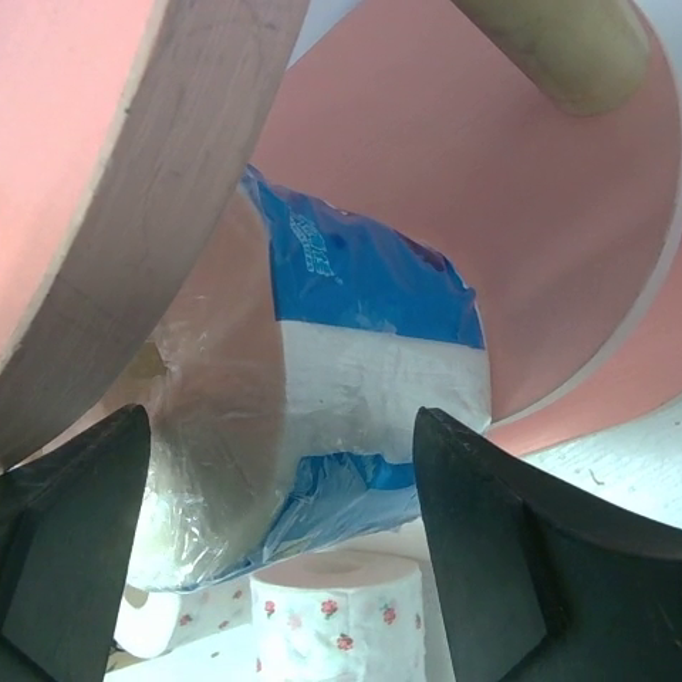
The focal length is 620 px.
(1) find the forward offset of the pink board near (x=415, y=134) from the fingertips along the approach axis
Solution: 0.124 m.
(2) Report the depth value at the white roll near (x=336, y=600).
Solution: 0.359 m.
(3) Does the end effector need a leftward or rightward shift to align with the pink board near (x=415, y=134)?
Solution: Right.
(4) The white roll near (x=336, y=600), left of the hand or right of it?
Solution: Right.
